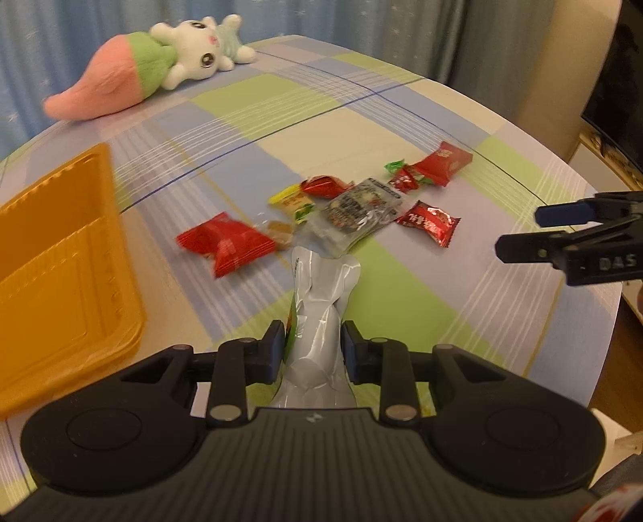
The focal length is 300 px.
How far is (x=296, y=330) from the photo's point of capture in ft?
0.46

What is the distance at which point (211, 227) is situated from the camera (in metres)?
0.21

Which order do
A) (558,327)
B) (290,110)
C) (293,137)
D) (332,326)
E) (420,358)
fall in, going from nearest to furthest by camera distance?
(420,358), (332,326), (558,327), (293,137), (290,110)

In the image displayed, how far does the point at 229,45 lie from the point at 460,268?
1.750 feet

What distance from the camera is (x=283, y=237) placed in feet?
0.75

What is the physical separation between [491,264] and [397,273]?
94 millimetres

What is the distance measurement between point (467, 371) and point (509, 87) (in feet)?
4.89

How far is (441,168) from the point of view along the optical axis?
0.27m

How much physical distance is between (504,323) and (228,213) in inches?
9.92

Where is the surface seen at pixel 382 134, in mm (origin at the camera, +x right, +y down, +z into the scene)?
(84, -148, 341)

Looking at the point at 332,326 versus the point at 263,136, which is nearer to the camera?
the point at 332,326

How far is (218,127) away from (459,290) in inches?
12.89

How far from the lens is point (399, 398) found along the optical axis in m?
0.07

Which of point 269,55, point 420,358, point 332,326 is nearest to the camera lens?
point 420,358

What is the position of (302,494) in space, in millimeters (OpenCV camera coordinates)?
(-2, 40, 38)

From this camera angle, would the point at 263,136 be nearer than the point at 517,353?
No

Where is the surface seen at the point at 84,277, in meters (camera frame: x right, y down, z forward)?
(-0.204, 0.020, 0.209)

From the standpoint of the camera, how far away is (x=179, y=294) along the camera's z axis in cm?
20.9

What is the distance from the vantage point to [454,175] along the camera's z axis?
302 millimetres

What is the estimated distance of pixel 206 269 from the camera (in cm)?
22.2

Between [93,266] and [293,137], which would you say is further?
[293,137]

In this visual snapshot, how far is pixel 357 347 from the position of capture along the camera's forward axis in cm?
10.4

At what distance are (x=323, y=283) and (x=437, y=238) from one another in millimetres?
127
